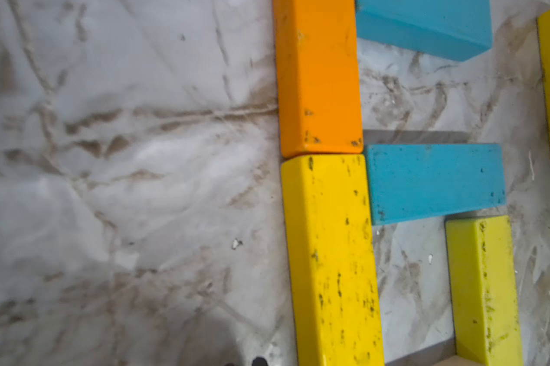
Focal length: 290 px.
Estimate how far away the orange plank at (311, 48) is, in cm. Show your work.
True size ≈ 3.1 cm
Endpoints: (276, 50), (356, 46)
Apparent size = √((356 - 276)² + (50 - 46)²) = 80 px
Depth = focal length × true size / apparent size = 290 × 3.1 / 80 = 11.2 cm
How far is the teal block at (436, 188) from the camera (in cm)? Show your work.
True size ≈ 2.9 cm
Endpoints: (432, 144), (439, 215)
Apparent size = √((439 - 432)² + (215 - 144)²) = 71 px
Depth = focal length × true size / apparent size = 290 × 2.9 / 71 = 11.8 cm
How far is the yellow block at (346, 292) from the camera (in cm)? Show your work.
True size ≈ 3.2 cm
Endpoints: (293, 298), (377, 290)
Apparent size = √((377 - 293)² + (298 - 290)²) = 84 px
Depth = focal length × true size / apparent size = 290 × 3.2 / 84 = 11.0 cm
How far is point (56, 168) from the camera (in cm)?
8.3
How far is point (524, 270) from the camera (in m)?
0.175
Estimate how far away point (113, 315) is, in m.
0.087
